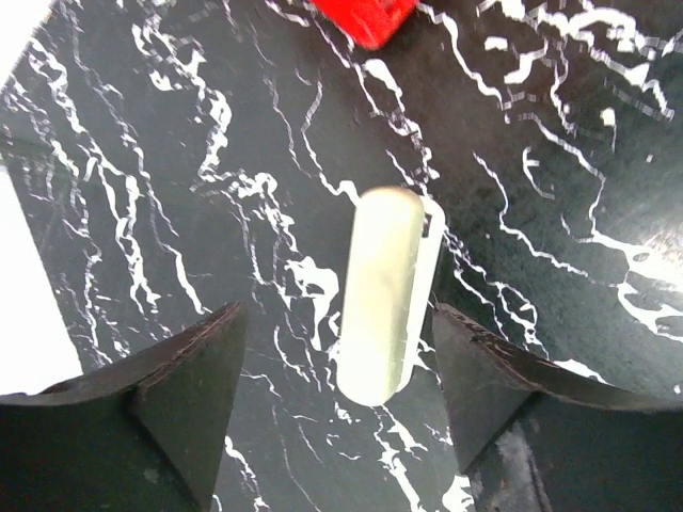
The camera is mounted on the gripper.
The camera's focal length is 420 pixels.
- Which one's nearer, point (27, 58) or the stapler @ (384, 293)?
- the stapler @ (384, 293)
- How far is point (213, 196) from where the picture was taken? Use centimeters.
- 30 cm
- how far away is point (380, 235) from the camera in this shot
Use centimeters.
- 18 cm
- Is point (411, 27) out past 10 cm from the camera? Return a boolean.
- true
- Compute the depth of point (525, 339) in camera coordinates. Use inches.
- 8 in
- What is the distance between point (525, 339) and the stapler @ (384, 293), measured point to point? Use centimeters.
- 8 cm
